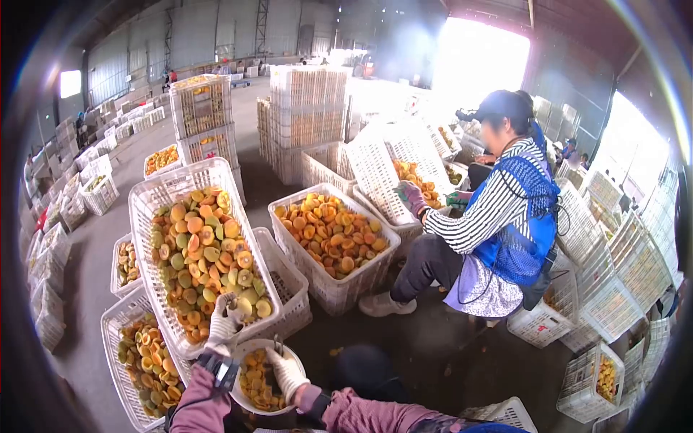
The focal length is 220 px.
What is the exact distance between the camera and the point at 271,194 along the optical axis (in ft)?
4.77

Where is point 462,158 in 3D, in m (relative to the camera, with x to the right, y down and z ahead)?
(1.116, -0.665, 2.073)

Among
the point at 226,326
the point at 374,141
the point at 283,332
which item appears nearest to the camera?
the point at 226,326

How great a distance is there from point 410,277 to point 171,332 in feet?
2.39

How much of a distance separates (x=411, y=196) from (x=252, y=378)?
83.6 cm

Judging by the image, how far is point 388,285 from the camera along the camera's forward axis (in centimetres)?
106.8

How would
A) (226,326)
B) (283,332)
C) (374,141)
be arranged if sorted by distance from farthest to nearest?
(374,141) → (283,332) → (226,326)

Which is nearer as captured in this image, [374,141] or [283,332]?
[283,332]

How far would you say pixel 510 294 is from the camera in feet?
1.85

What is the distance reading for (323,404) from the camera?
294mm

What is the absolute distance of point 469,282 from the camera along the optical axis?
0.60 m

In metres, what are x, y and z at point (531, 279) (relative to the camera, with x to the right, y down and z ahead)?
(0.594, 0.197, 0.557)

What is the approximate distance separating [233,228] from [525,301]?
1.00 m

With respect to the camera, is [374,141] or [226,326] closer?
[226,326]

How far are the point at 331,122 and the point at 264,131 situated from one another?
25.24 inches

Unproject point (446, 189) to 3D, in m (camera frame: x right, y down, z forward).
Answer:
(0.483, -0.174, 1.104)

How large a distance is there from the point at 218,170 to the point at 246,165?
1.65 metres

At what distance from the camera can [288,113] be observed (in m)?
1.22

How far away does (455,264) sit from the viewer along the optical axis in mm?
601

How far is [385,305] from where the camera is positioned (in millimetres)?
898

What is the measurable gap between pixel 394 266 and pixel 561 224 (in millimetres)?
1075

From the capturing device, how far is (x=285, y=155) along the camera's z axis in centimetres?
143.4
